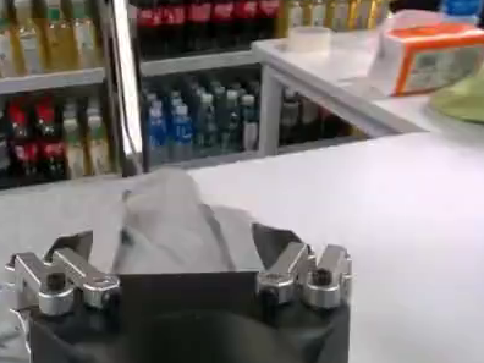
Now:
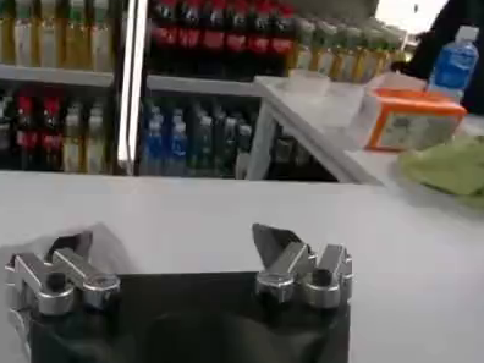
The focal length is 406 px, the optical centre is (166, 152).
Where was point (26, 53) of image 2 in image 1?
[9, 63]
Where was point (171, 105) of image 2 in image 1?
[167, 89]
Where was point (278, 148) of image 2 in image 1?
[285, 112]
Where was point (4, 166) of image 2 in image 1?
[9, 185]
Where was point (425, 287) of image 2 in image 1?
out of view
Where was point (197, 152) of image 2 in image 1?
[203, 131]
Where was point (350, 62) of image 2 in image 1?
[343, 10]
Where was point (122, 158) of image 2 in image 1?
[129, 151]
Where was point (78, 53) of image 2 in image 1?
[63, 53]
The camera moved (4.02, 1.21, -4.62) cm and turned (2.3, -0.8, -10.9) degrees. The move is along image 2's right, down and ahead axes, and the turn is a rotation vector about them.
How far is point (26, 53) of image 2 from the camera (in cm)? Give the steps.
Same point in image 1: (9, 63)
Lens distortion: small
Without the rotation = (9, 63) rotated by (-2.3, 0.8, 10.9) degrees = (35, 53)
Disparity in x = 35 - 26 = 9 px, too small to triangulate
Estimated depth: about 114.1 cm
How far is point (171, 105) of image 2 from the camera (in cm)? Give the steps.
Same point in image 1: (167, 89)
Lens distortion: small
Without the rotation = (167, 89) rotated by (-2.3, 0.8, 10.9) degrees = (183, 107)
Disparity in x = 183 - 171 = 12 px
Pixels from centre = 183 - 166 = 17 px
Depth = (focal length * move right - pixels from centre * move ahead) / disparity = (406 * 4.02 - 17 * (-4.62)) / 12 = (1632.12 - (-78.54)) / 12 = 1710.66 / 12 = 142.6 cm
